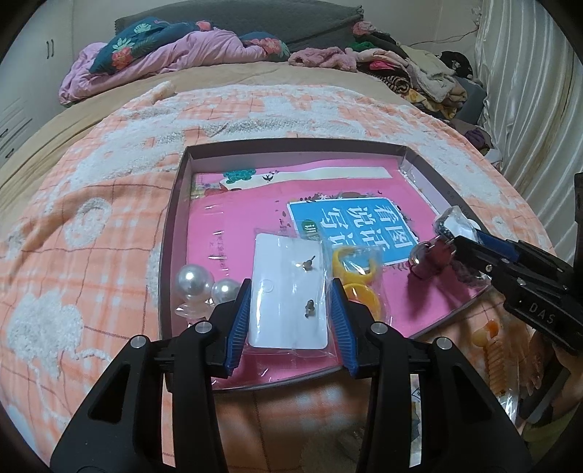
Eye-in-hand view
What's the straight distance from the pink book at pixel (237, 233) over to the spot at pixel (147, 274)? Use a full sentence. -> The actual distance between the pink book at pixel (237, 233) and the spot at pixel (147, 274) is close to 3.3 inches.
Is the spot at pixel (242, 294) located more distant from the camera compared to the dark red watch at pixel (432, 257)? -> no
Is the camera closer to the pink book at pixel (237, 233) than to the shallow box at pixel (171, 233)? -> no
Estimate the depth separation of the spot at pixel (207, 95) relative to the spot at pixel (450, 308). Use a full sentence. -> The range offset of the spot at pixel (207, 95) beyond the spot at pixel (450, 308) is 12.3 inches.
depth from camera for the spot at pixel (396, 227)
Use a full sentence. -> Along the camera's viewing axis, the spot at pixel (396, 227) is 8.4 inches out.
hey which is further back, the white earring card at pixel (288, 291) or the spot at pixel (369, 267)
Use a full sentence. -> Checking the white earring card at pixel (288, 291) against the spot at pixel (369, 267), the farther from the camera turns out to be the spot at pixel (369, 267).
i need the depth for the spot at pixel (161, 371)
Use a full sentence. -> Measured from the camera, the spot at pixel (161, 371) is 2.4 inches away.
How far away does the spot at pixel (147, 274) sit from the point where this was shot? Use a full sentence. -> The camera depth at the spot at pixel (147, 274) is 5.9 inches.
